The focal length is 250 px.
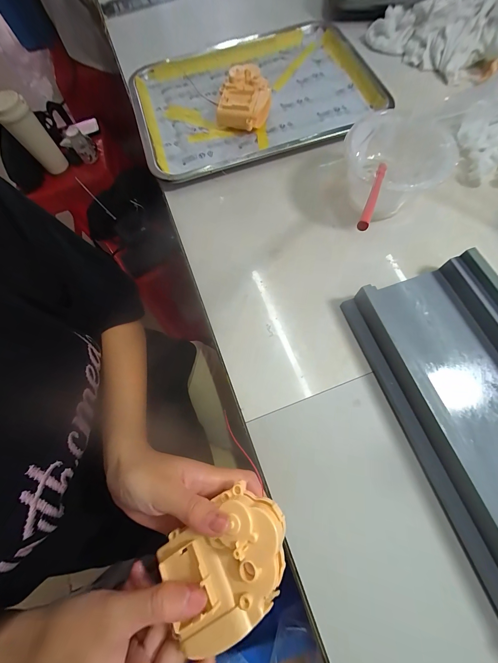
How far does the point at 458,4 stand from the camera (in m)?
0.38

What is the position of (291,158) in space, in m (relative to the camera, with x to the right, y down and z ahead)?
(0.060, -0.246, 0.361)

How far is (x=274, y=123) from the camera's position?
0.38 meters

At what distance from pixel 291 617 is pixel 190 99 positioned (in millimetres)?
672

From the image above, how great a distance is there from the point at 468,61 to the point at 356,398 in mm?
536

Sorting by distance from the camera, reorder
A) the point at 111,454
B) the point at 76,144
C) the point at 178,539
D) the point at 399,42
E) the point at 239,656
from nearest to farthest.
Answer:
the point at 178,539 < the point at 111,454 < the point at 239,656 < the point at 399,42 < the point at 76,144

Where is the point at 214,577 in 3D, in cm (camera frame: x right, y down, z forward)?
(-2.4, 17.1, 17.6)

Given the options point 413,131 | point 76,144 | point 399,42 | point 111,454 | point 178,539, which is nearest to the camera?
point 178,539

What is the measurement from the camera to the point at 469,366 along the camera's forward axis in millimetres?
251

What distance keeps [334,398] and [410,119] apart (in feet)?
1.05

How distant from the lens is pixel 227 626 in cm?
16.3

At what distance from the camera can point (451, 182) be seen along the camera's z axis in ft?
1.07

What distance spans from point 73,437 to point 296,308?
257 mm

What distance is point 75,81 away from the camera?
3.218 feet

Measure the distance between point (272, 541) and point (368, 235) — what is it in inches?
13.30

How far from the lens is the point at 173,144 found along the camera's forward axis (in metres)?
0.38

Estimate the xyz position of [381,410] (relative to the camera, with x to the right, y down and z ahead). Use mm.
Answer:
(130, 78, 250)

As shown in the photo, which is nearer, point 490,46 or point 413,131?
point 413,131

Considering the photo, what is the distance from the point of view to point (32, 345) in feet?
1.66

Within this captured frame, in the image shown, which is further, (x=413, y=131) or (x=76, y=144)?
(x=76, y=144)

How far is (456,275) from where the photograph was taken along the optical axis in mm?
268

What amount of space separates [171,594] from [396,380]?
24.1 centimetres

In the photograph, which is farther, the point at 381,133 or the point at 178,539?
the point at 381,133
